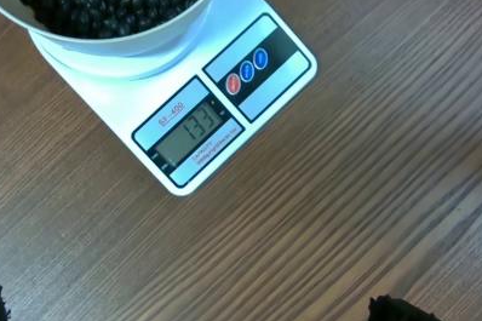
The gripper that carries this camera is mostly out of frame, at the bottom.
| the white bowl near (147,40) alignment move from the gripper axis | 30 mm left; 42 mm up |
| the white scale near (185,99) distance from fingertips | 217 mm |
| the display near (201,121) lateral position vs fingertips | 2 mm right |
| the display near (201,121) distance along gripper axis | 212 mm |
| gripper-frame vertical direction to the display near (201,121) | down |
